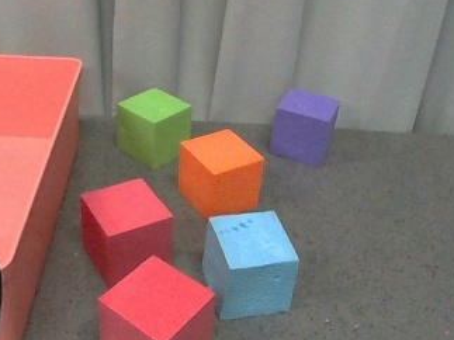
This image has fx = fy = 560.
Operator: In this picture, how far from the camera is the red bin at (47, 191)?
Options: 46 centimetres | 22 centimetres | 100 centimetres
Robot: 46 centimetres
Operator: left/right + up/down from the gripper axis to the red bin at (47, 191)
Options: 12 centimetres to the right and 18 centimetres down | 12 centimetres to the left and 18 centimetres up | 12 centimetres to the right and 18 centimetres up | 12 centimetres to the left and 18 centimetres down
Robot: 12 centimetres to the left and 18 centimetres down
